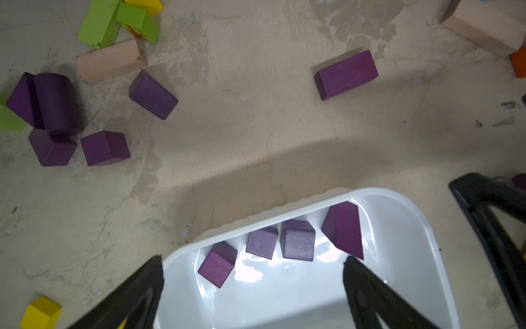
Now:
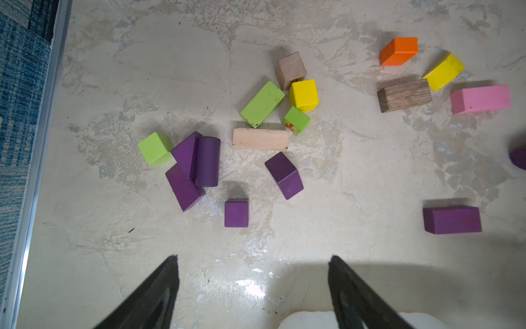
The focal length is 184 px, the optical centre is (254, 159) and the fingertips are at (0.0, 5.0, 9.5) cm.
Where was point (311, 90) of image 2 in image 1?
out of view
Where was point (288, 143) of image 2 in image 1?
[145, 55]
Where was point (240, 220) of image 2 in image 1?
[100, 152]
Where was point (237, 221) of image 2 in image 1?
[99, 156]
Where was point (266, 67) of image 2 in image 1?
out of view
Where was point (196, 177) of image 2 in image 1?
[44, 125]
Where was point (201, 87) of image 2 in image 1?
[36, 28]
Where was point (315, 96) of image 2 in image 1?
out of view
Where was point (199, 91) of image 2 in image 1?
[34, 34]
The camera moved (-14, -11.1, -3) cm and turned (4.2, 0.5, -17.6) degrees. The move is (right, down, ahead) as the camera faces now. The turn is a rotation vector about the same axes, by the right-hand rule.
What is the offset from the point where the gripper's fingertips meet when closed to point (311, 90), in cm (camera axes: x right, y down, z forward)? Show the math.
In image 1: out of view, so can't triangulate
Depth by eye ≈ 23.2 cm
Right of the camera ≈ 7.2 cm
Down from the camera ≈ -8.2 cm
Offset = (right, down, depth) - fingertips = (7.2, -8.2, 23.2) - (0.0, 5.0, 9.5) = (7.2, -13.2, 13.7) cm
Would the fingertips close on that exact spot? no
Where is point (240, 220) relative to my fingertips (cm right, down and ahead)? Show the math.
In image 1: (100, 152)
Lens distortion: small
Without the rotation = (100, 152) rotated by (-4.2, -0.5, 17.6) degrees = (106, 119)
Shift in x = 106 - 240 = -134 px
Pixels from centre = 106 - 254 = -148 px
Depth = (focal length × move right - pixels from centre × move ahead) / shift = (184 × (-14) - (-148) × (-3)) / (-134) = (-2576 - 444) / (-134) = -3020 / (-134) = 22.5 cm
Right of the camera ≈ -1.7 cm
Down from the camera ≈ 6.9 cm
Offset = (right, down, depth) - fingertips = (-1.7, 6.9, 22.5) - (0.0, 5.0, 9.5) = (-1.7, 1.9, 13.0) cm
Would the fingertips close on that exact spot? no
